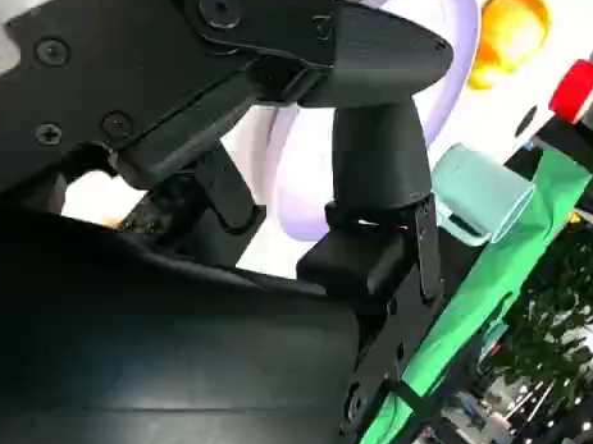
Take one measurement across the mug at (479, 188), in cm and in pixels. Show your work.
Actual span ≈ 9.0 cm
Edge pixels: (452, 234), (495, 163)
Span in the image = √((495 − 452)² + (234 − 163)²) = 83 px
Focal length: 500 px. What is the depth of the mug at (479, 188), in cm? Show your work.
Distance from the camera = focal length × actual span / span in the image = 500 × 9.0 / 83 = 54.2 cm
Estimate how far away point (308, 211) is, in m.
0.336
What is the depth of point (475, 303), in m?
0.969
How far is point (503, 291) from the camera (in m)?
1.101
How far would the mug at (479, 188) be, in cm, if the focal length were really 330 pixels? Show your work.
Distance from the camera = focal length × actual span / span in the image = 330 × 9.0 / 83 = 35.8 cm
